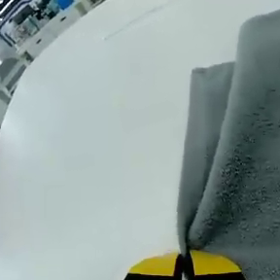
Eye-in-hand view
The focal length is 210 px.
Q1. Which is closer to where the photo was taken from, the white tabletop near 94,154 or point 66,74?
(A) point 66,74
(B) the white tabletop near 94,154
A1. (B) the white tabletop near 94,154

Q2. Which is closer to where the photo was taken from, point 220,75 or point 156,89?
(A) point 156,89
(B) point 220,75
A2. (B) point 220,75

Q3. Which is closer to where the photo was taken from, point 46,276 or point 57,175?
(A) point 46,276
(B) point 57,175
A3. (A) point 46,276

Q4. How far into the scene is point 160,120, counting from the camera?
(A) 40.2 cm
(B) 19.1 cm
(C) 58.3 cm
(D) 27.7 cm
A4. (B) 19.1 cm

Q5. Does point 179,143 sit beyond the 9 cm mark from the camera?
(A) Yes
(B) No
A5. (A) Yes

